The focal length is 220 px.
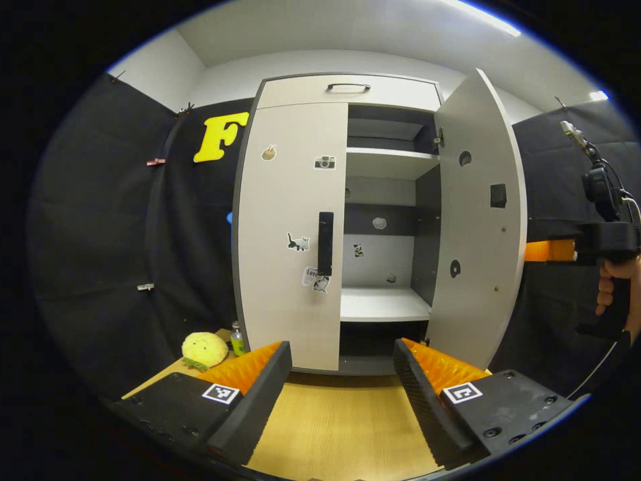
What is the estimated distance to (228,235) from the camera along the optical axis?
90.1cm

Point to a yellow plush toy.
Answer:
[204, 349]

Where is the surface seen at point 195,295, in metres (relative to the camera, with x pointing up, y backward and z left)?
(-0.318, -0.947, 0.657)

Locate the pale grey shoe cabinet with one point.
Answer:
[290,200]

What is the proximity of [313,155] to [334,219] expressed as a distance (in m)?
0.180

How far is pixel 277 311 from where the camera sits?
1.679ft

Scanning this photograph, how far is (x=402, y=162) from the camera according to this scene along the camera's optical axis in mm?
517

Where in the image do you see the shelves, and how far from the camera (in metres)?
(383,304), 0.587 metres

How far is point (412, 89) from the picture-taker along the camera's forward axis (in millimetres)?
410

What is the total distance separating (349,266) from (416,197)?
38.5 centimetres

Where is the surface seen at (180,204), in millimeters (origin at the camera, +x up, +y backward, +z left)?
(200, -885, 700)

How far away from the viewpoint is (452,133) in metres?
0.340

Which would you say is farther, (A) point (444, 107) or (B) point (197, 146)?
(B) point (197, 146)

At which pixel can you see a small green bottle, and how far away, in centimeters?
[237, 339], 65.9 centimeters

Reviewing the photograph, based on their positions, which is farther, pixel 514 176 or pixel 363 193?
pixel 363 193

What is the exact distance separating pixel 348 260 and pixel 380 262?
0.122m

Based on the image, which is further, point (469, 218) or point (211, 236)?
point (211, 236)

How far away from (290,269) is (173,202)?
2.724ft

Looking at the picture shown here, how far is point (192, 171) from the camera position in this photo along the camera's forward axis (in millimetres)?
877

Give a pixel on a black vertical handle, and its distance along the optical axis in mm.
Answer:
[325,243], 441 mm

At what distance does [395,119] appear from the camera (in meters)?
0.507

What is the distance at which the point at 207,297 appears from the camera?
3.122 feet
